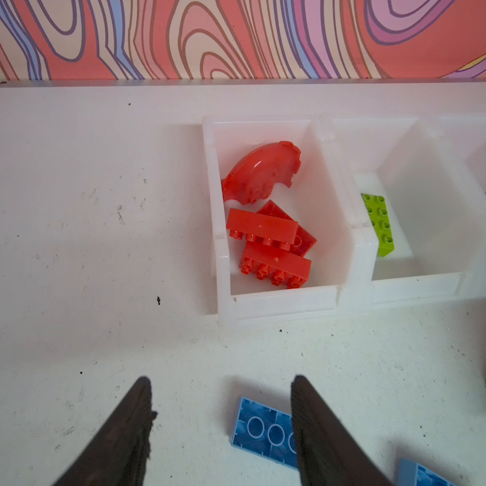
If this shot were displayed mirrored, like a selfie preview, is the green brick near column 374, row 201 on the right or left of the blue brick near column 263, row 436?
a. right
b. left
b
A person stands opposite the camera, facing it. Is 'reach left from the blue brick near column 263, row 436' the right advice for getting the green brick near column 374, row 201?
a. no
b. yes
b
